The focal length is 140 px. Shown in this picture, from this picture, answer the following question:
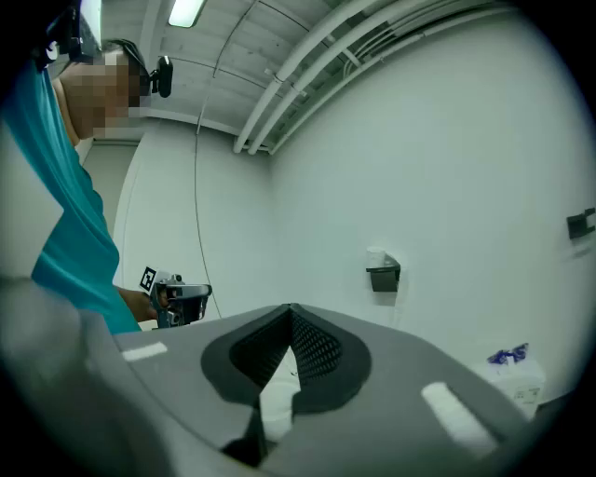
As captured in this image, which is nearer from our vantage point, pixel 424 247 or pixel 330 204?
pixel 424 247

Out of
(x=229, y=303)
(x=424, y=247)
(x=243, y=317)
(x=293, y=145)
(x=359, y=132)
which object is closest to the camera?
(x=243, y=317)

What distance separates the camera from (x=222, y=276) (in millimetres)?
1120

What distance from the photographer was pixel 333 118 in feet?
3.179

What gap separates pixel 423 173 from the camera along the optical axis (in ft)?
1.803

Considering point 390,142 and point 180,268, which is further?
point 180,268

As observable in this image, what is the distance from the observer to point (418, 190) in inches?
22.72

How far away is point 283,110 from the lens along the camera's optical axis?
102.5cm

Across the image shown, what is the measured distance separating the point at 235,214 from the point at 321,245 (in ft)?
2.920

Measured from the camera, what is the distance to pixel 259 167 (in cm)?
164.0

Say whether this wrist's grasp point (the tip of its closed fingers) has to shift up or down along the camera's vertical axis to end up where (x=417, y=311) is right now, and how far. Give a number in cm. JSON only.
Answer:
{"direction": "down", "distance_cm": 34.2}

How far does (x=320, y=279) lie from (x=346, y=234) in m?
0.411

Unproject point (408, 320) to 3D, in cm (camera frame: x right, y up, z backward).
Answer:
(60.6, -46.1, -58.3)

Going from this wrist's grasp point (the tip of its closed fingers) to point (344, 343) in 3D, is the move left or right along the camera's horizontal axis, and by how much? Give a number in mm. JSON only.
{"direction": "right", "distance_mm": 30}

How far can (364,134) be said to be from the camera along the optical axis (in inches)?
31.02

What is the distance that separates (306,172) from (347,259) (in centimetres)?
83.3

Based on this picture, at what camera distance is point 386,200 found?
2.343 feet

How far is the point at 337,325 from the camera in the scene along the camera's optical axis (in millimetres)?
76

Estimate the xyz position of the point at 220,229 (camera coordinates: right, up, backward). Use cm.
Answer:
(-70.9, 6.3, -120.6)

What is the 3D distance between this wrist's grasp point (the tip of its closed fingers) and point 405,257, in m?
0.785

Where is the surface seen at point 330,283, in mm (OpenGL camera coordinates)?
(244, -351, -1003)

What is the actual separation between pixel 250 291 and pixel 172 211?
3.265 feet

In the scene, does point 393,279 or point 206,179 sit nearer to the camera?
point 393,279

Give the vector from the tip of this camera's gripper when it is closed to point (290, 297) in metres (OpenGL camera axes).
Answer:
(-0.065, -0.567, -1.253)

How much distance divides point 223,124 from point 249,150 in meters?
0.438

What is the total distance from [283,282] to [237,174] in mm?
1292

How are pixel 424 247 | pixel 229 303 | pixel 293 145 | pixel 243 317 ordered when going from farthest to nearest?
1. pixel 293 145
2. pixel 229 303
3. pixel 424 247
4. pixel 243 317
